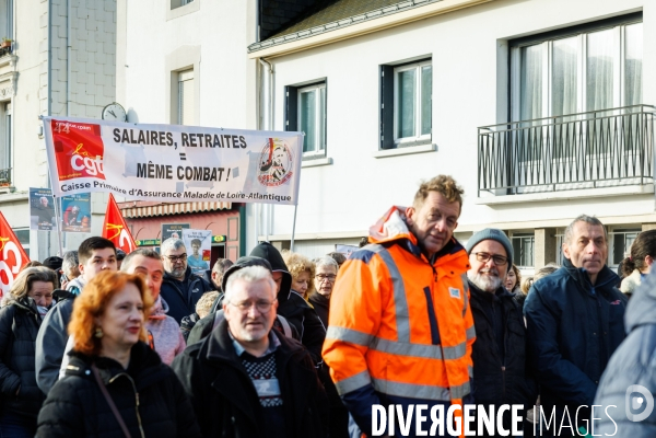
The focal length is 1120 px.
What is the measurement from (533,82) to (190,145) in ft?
16.9

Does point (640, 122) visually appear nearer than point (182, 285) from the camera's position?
No

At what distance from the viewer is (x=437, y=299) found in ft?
17.7

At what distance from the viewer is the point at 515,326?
640cm

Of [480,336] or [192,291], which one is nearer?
[480,336]

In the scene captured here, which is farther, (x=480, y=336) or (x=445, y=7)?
(x=445, y=7)

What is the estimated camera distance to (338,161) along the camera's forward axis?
1833 cm

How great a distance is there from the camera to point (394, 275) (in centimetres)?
533

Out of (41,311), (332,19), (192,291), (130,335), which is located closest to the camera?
(130,335)

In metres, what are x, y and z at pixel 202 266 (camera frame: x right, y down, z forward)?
(-1.68, 0.64, 15.11)

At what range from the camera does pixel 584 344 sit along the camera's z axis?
21.1ft

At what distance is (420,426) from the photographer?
527cm

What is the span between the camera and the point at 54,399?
459 cm

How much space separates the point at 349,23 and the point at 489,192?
3.86m

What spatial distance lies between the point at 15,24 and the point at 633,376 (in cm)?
2755

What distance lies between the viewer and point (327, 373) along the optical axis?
737cm

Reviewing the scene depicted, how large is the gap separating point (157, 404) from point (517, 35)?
11595 mm

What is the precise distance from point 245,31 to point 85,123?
847cm

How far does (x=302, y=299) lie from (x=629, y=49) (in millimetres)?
8414

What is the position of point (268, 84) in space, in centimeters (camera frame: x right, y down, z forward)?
(-104, -234, 1969)

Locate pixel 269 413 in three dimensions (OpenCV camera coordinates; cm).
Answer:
(-26, 88, 509)

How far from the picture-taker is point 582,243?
21.3ft

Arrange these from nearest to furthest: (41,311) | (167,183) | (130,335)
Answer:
(130,335)
(41,311)
(167,183)
